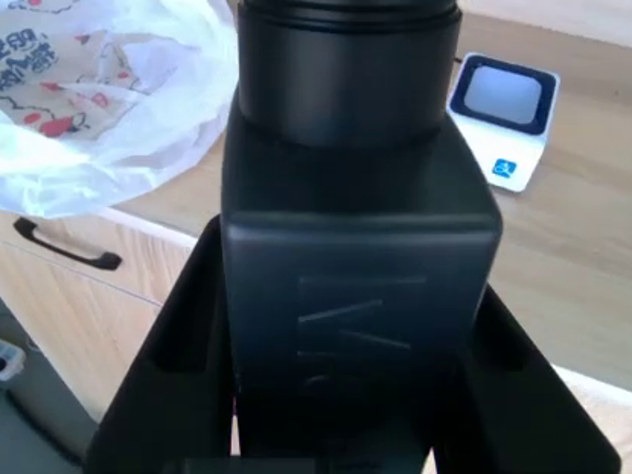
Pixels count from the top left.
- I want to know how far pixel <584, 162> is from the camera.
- Approx. 0.531 meters
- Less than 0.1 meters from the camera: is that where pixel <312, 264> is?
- Yes
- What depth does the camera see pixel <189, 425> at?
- Approx. 0.070 meters
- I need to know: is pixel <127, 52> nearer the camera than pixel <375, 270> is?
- No
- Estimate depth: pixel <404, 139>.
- Approx. 0.072 meters
